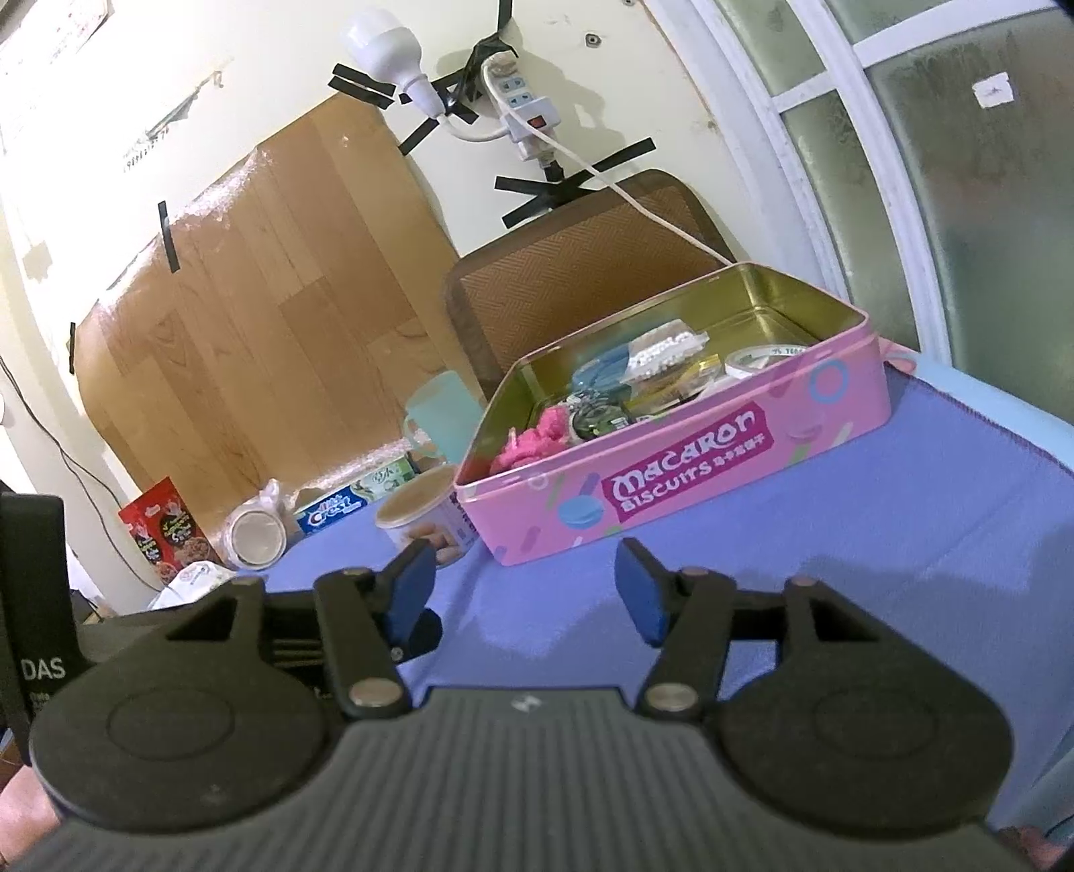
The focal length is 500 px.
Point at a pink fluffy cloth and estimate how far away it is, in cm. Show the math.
Location: (546, 440)
Edge pixels: (492, 460), (568, 423)
Apparent size = √((568 - 492)² + (460 - 423)²) = 85 px
Physical size ≈ 6.5 cm
Distance = focal length · physical size / apparent size = 500 · 6.5 / 85 = 38.2 cm
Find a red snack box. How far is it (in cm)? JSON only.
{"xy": [158, 519], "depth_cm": 58.7}
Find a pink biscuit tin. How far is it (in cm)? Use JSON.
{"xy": [822, 398], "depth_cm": 25.1}
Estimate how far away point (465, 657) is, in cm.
27.1
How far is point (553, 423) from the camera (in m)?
0.39
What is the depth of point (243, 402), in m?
0.69
